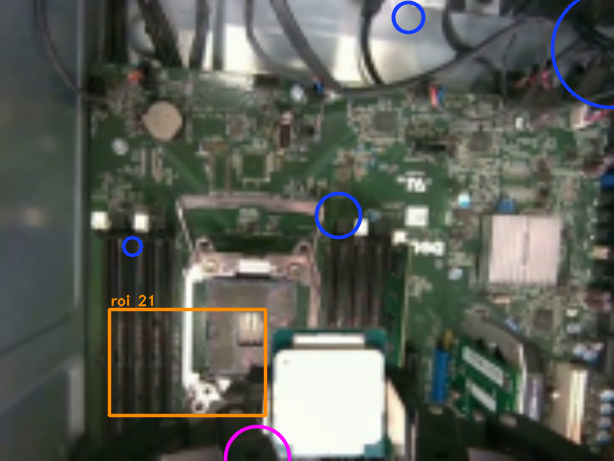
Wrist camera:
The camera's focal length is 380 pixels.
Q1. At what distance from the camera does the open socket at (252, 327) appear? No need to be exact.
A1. Roughly 0.22 metres.

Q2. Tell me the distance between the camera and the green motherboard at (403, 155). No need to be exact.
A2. Roughly 0.22 metres.

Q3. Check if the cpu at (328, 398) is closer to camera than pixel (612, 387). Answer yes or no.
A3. Yes.

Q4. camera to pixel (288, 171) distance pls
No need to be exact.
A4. Roughly 0.22 metres.

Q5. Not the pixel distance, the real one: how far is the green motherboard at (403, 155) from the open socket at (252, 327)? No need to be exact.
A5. Roughly 0.13 metres.

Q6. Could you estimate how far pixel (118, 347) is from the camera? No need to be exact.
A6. Roughly 0.21 metres.

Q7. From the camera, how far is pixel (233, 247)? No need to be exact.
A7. Roughly 0.22 metres.

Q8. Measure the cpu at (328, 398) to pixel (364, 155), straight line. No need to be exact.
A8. Roughly 0.14 metres.

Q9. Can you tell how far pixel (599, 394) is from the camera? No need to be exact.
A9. Roughly 0.24 metres.

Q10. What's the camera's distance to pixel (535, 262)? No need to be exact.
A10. Roughly 0.22 metres.

